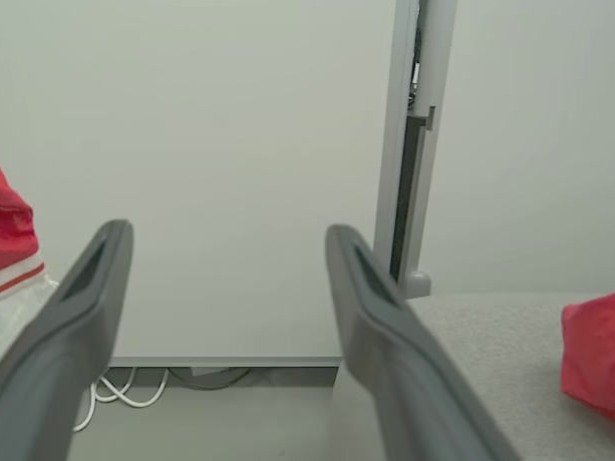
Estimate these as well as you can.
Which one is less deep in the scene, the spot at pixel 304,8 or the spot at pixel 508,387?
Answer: The spot at pixel 508,387
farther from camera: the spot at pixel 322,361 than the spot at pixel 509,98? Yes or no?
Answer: Yes
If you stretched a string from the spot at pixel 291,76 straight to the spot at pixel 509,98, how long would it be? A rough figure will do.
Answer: 0.31 metres
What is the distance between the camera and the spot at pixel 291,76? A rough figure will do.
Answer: 0.68 metres
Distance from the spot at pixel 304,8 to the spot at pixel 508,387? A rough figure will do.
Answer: 0.51 metres
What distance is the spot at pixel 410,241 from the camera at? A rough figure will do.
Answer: 0.80 metres
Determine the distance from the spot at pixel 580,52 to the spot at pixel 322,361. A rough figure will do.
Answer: 0.60 metres
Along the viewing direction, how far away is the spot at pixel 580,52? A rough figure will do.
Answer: 0.71 metres
